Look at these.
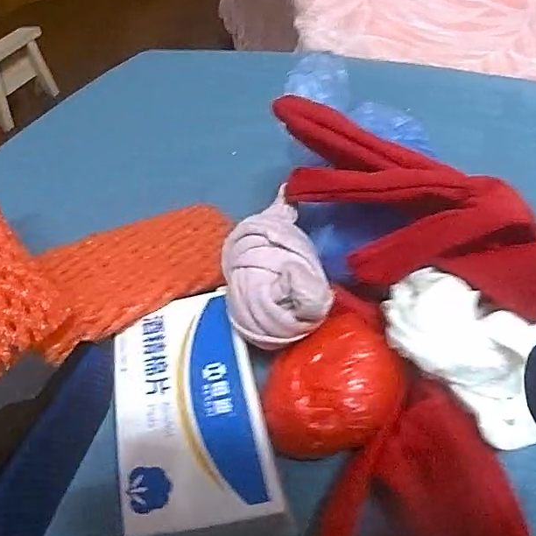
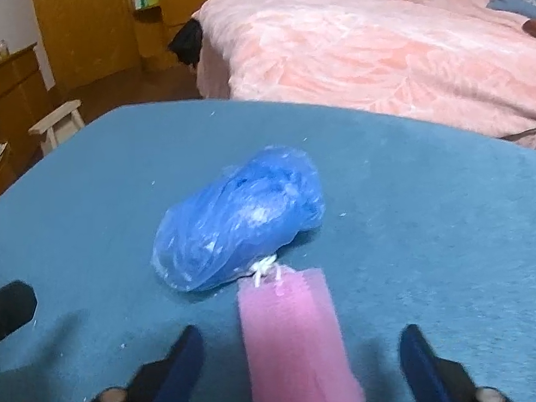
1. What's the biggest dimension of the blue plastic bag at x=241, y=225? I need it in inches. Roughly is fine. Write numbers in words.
four inches
